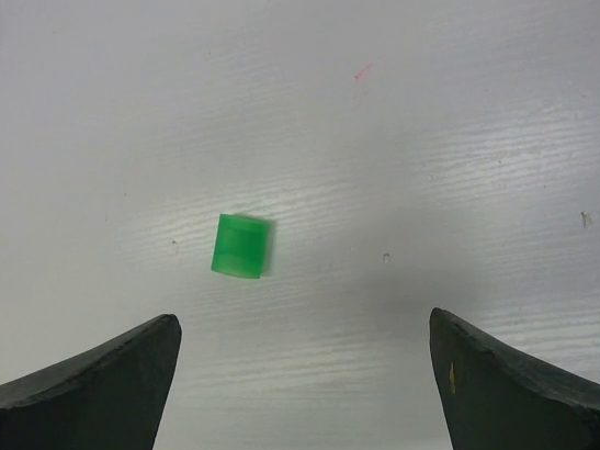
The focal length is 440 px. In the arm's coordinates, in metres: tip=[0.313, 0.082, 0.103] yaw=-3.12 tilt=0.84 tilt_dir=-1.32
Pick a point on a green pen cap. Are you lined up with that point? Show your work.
Green pen cap: pixel (239, 246)
Going straight down, the gripper lands at: (346, 294)
Error right in the image ≈ -0.053 m
Error up in the image ≈ 0.026 m
Image right, in the arm's axes = (cos(yaw), sin(yaw)) = (cos(-3.12), sin(-3.12)) = (-1.000, -0.022)
Image up, in the arm's axes = (-sin(yaw), cos(yaw)) = (0.022, -1.000)
Move = error right × image right + error up × image up = -0.053 × (-1.000, -0.022) + 0.026 × (0.022, -1.000) = (0.054, -0.025) m
Goal = tip + move = (0.313, 0.082) + (0.054, -0.025) = (0.367, 0.057) m
Length of the move = √(0.054² + (-0.025)²) = 0.060 m
Lined up (within 0.02 m)? 0.060 ≥ 0.02, so no
